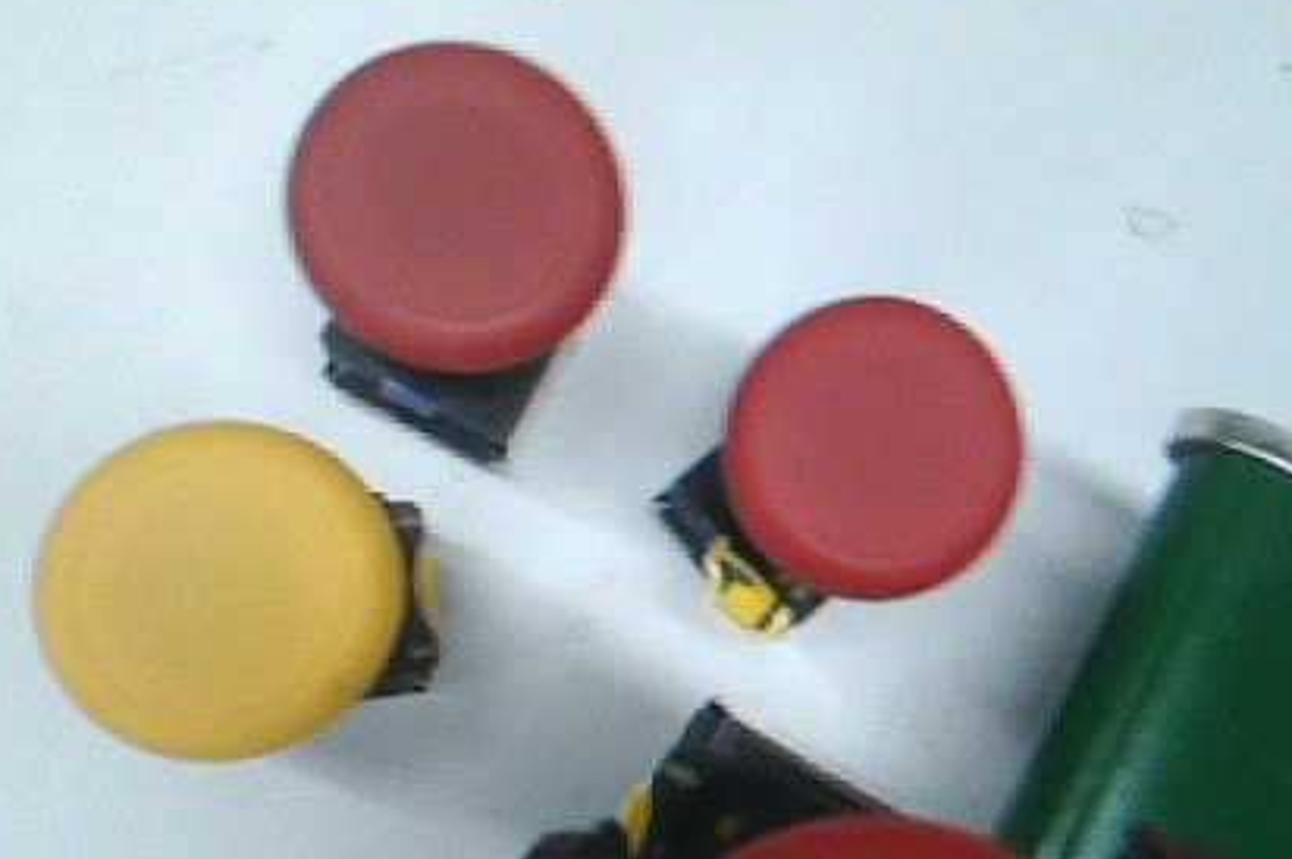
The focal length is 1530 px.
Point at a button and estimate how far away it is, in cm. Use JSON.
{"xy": [450, 186], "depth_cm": 17.8}
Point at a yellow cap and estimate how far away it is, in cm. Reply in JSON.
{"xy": [221, 572], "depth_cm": 17.1}
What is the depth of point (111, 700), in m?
0.17
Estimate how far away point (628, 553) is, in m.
0.26
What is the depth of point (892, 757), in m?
0.26
